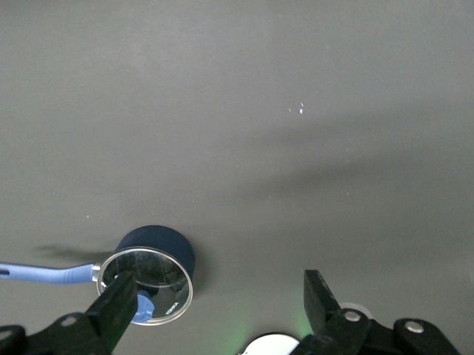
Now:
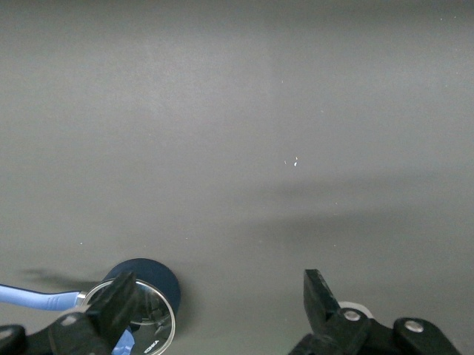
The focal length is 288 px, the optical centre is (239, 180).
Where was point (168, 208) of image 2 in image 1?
[170, 172]
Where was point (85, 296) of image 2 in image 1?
[100, 267]
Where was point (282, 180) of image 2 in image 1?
[288, 130]
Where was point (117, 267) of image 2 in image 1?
[127, 236]
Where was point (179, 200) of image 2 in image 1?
[180, 162]
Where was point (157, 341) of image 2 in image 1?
[177, 303]
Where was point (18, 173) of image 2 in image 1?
[7, 151]
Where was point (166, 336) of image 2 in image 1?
[185, 297]
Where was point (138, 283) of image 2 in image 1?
[149, 252]
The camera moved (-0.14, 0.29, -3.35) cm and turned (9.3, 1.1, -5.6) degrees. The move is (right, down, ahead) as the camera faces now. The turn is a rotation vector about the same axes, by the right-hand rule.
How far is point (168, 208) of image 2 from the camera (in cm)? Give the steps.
In image 1: (170, 172)
Lens distortion: small
Without the rotation = (170, 172) rotated by (-9.3, -1.1, 5.6) degrees = (162, 212)
Parallax in x = 162 − 168 = -6 px, too small to triangulate
Depth by eye ≈ 54.9 cm
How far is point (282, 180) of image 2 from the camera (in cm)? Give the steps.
In image 1: (288, 130)
Lens distortion: small
Without the rotation = (288, 130) rotated by (-9.3, -1.1, 5.6) degrees = (284, 182)
Parallax in x = 284 − 282 = 2 px, too small to triangulate
Depth by eye ≈ 53.8 cm
